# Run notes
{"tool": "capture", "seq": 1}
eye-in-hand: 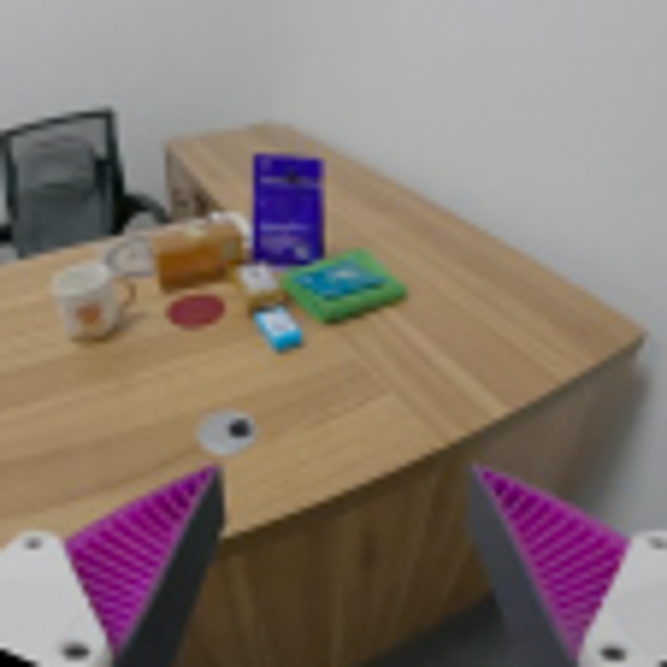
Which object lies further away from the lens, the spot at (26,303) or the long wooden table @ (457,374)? In this photo, of the spot at (26,303) and the long wooden table @ (457,374), the more distant one is the spot at (26,303).
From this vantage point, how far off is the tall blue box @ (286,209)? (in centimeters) The z-distance from the camera to the tall blue box @ (286,209) is 84.6 centimetres.
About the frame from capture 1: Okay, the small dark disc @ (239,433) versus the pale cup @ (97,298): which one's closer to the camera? In the comparison between the small dark disc @ (239,433) and the pale cup @ (97,298), the closer to the camera is the small dark disc.
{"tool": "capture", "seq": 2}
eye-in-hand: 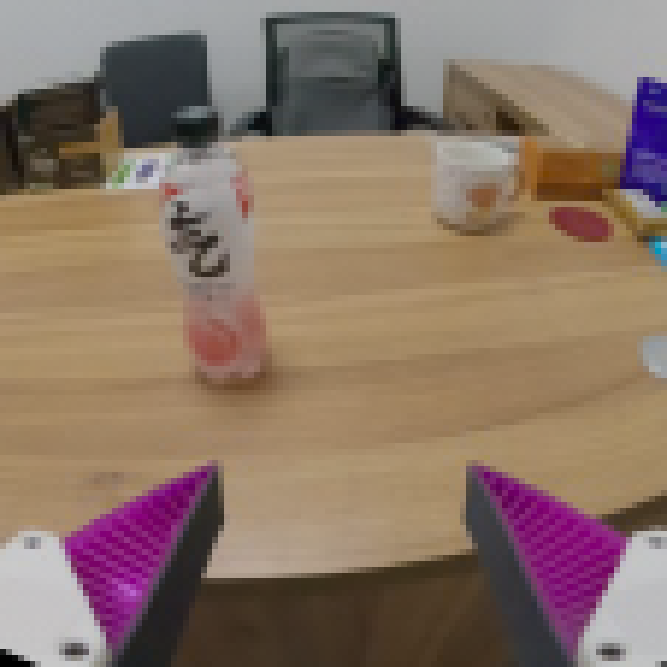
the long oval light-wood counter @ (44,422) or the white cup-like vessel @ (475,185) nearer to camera For the long oval light-wood counter @ (44,422) versus the white cup-like vessel @ (475,185), closer to the camera is the long oval light-wood counter.
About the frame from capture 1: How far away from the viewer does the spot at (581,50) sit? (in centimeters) The distance from the camera to the spot at (581,50) is 73.1 centimetres.
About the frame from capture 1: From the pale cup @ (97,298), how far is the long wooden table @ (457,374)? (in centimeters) The Euclidean distance from the pale cup @ (97,298) to the long wooden table @ (457,374) measures 50.3 centimetres.
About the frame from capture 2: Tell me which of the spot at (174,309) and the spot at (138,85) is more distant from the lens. For the spot at (174,309) versus the spot at (138,85), the deeper object is the spot at (138,85).
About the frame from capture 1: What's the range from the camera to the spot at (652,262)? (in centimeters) The camera sees the spot at (652,262) at a depth of 76.0 centimetres.
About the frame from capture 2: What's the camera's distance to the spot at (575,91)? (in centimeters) The spot at (575,91) is at a depth of 124.0 centimetres.
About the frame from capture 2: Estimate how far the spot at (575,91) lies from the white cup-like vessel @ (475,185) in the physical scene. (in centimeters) The segment joining the white cup-like vessel @ (475,185) and the spot at (575,91) has a length of 101.2 centimetres.
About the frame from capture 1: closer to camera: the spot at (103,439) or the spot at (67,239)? The spot at (103,439) and the spot at (67,239) differ in depth, and the closer of them is the spot at (103,439).
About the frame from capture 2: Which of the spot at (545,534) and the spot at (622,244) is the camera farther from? Comparing the spot at (622,244) and the spot at (545,534), the more distant object is the spot at (622,244).
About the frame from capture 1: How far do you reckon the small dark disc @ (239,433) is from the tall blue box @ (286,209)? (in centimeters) As the crow flies, the small dark disc @ (239,433) to the tall blue box @ (286,209) is 42.2 centimetres.
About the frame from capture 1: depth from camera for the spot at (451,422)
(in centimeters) Relative to the camera, the spot at (451,422) sits at a depth of 59.4 centimetres.
